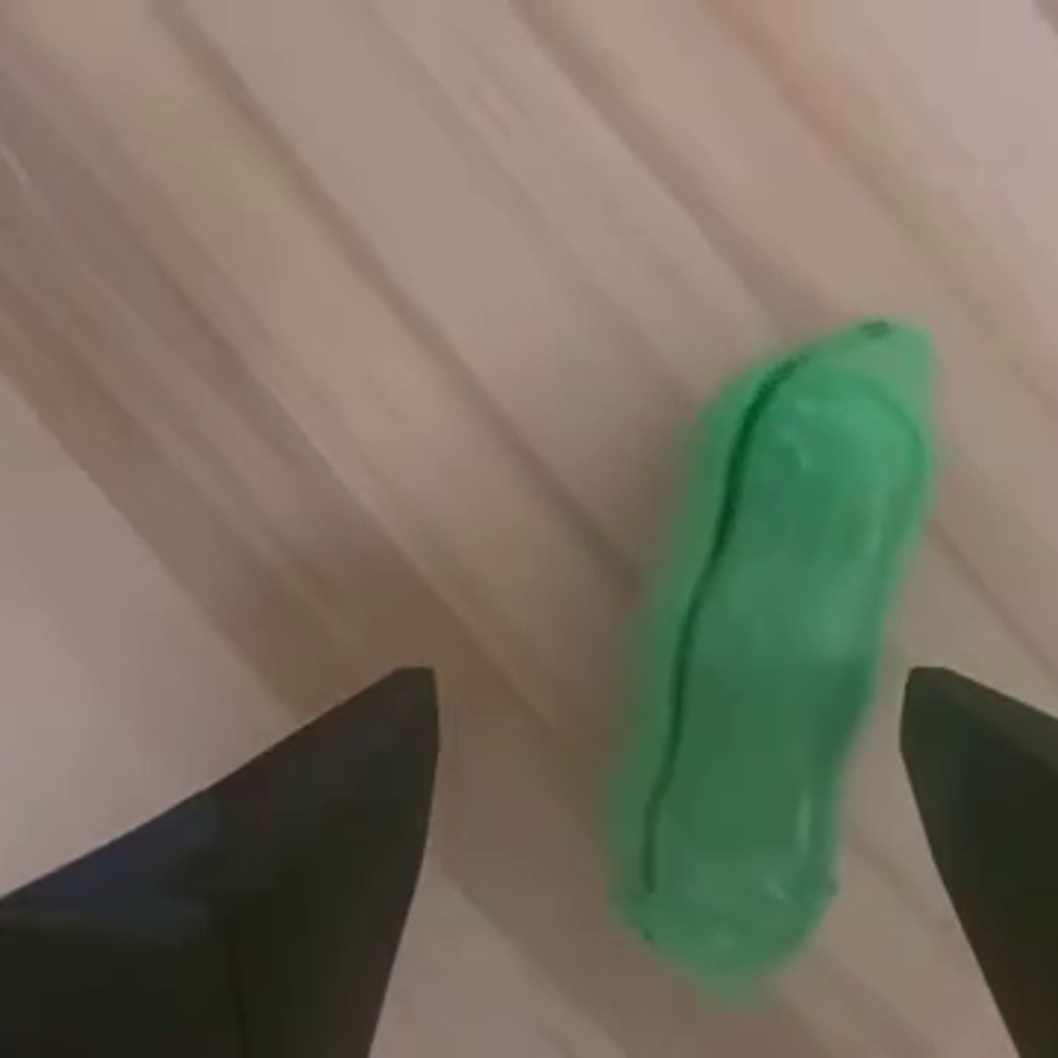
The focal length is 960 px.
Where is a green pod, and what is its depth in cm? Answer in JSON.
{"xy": [774, 653], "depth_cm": 11.3}
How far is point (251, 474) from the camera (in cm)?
13.7
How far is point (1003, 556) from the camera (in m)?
0.140
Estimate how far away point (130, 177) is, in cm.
13.3
